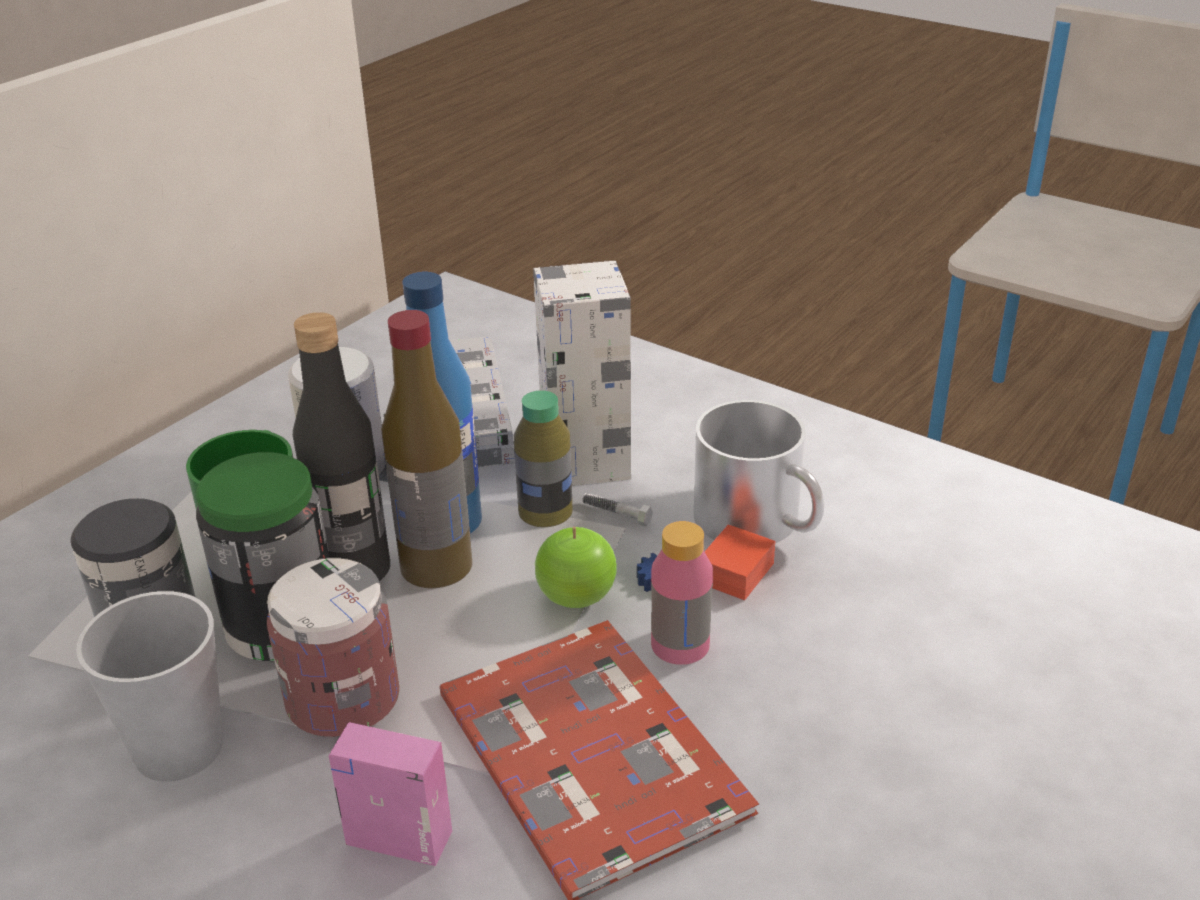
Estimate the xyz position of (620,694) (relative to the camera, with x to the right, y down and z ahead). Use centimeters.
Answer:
(1.5, 17.6, 93.6)

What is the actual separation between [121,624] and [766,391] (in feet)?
2.173

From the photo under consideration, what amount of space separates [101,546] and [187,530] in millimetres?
193

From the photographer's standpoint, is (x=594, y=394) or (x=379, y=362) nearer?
(x=594, y=394)

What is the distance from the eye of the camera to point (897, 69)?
4.796 m

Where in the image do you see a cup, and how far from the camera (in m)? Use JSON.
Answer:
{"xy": [168, 702], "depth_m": 0.842}

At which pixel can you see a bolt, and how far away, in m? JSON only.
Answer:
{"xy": [620, 508], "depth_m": 1.120}

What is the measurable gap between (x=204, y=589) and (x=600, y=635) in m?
0.330

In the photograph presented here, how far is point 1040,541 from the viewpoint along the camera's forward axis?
1.091 metres

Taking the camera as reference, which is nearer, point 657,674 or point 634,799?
point 634,799

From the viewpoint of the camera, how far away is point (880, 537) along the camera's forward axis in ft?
3.605

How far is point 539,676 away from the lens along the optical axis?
953 mm

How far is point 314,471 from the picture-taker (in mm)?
986

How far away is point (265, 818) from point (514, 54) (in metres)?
4.517

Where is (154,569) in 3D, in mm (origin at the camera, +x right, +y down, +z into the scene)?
(-322, 86, 938)

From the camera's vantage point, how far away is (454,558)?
1.043 m

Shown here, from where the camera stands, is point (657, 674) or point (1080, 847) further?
point (657, 674)

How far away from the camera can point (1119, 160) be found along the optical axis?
4.055 metres

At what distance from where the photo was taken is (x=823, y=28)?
5.221m
